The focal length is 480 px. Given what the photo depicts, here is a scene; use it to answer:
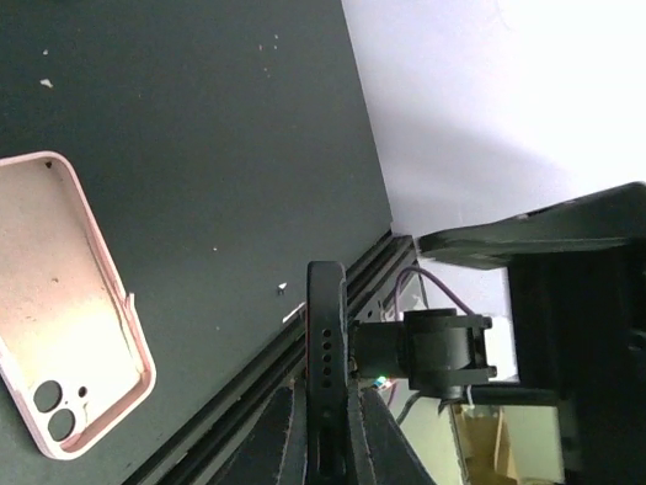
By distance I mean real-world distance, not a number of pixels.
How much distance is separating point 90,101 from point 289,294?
0.799 feet

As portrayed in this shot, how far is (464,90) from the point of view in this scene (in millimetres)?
705

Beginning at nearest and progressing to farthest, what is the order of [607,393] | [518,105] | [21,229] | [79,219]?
[607,393]
[21,229]
[79,219]
[518,105]

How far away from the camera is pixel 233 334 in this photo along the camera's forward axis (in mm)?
381

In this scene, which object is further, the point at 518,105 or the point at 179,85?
the point at 518,105

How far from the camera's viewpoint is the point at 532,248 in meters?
0.150

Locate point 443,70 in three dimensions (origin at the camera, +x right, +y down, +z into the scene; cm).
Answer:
(17.7, -25.2, 71.0)

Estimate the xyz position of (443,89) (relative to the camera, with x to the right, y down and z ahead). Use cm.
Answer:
(17.9, -22.7, 71.7)

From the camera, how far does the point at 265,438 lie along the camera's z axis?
0.069 m

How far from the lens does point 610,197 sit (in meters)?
0.157

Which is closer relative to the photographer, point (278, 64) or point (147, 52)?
point (147, 52)

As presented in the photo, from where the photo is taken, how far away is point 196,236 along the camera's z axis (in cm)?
35.8

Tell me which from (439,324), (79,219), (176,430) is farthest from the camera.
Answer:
(439,324)

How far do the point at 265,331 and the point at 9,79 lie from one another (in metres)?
0.262

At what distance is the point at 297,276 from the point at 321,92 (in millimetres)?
235

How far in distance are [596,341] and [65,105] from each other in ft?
0.959

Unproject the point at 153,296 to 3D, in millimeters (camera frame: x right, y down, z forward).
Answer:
(-111, 35, 316)

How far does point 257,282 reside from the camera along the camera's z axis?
418 mm

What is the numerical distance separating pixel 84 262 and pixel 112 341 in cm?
4.9

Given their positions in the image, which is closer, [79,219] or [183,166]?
[79,219]

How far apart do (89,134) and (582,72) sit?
62.0 cm

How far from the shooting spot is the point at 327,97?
59.3 cm

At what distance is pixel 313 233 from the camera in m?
0.517
